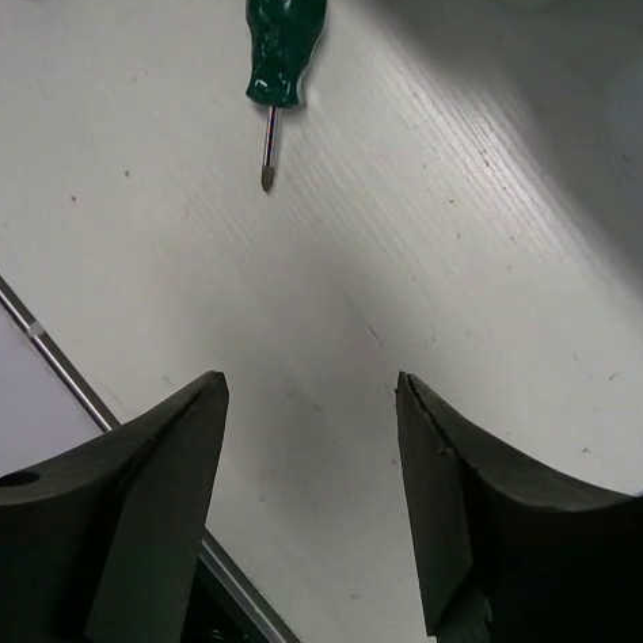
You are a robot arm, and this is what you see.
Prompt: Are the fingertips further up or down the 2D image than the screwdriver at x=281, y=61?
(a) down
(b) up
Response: a

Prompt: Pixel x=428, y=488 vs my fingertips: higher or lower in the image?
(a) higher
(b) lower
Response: b

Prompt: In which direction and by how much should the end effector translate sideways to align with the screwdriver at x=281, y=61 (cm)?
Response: left: 1.6 cm

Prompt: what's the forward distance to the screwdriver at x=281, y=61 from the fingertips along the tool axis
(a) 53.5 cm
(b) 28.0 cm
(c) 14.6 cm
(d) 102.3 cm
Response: c

